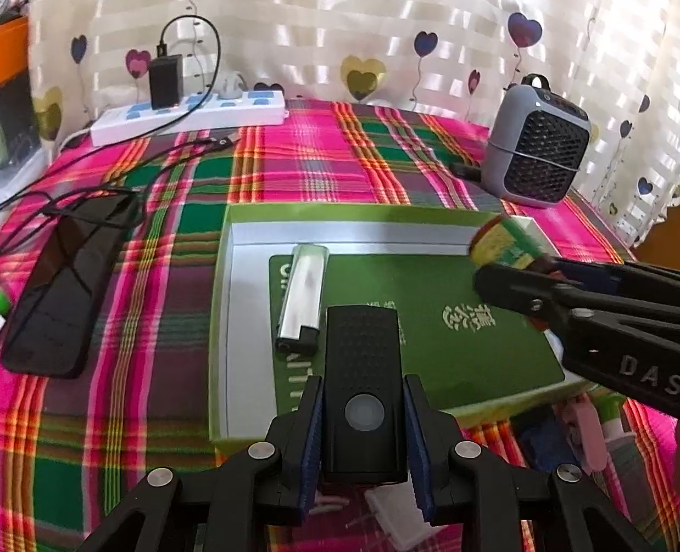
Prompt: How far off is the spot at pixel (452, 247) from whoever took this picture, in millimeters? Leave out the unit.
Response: 255

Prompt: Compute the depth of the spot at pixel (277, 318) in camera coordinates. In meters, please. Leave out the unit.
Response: 0.189

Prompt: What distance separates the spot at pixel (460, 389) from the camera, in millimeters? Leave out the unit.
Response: 173

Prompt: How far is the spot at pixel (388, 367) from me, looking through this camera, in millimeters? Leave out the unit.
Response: 112

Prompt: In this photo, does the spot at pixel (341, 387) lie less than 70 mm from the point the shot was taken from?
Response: No

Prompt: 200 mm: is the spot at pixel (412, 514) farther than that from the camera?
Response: No

